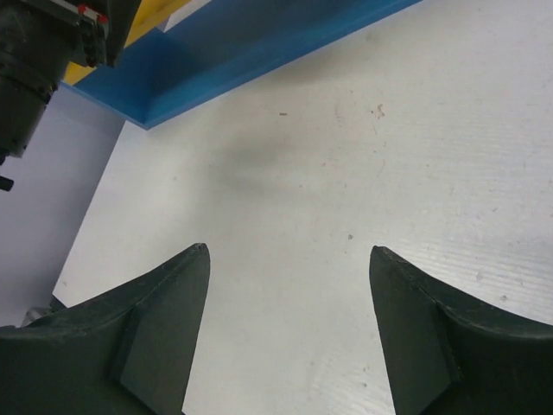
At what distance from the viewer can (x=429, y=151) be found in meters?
0.316

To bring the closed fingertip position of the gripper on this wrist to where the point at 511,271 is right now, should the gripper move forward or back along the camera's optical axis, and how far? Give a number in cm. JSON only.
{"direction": "forward", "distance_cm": 9.9}

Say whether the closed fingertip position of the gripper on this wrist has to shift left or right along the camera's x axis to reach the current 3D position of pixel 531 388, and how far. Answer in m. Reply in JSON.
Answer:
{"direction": "right", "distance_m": 0.032}

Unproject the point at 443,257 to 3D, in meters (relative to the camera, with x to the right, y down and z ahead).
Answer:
(0.128, 0.038, 0.281)

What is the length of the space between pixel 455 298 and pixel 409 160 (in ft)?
0.837

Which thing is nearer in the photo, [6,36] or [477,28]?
[6,36]

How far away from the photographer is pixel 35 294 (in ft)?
2.253

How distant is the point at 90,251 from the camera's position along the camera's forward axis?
2.075 ft

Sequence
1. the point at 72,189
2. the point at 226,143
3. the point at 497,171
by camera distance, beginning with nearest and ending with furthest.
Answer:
the point at 497,171 < the point at 226,143 < the point at 72,189

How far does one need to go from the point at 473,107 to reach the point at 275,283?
0.786 feet

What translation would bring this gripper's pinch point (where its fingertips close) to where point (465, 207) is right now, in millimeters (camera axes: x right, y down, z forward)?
(141, -18, 133)

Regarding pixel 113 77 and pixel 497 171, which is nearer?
pixel 497 171

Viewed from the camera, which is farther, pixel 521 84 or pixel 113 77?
pixel 113 77

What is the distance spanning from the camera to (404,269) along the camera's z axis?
0.113m

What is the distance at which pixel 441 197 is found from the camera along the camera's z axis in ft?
0.972

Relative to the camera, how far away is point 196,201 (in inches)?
19.52

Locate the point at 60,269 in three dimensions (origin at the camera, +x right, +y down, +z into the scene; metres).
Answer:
(-0.399, 0.114, 0.709)

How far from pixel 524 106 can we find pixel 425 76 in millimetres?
94

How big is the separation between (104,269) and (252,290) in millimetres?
309

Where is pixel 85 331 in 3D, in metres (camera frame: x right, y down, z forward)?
(-0.033, 0.022, 0.067)

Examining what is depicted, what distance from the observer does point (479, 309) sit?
0.273 feet

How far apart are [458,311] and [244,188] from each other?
0.377 meters

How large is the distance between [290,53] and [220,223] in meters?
0.226

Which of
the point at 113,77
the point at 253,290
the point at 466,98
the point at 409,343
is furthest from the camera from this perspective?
the point at 113,77

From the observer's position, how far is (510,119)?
0.925 feet

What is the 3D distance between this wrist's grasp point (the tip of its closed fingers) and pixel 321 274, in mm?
201

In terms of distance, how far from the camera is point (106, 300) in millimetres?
91
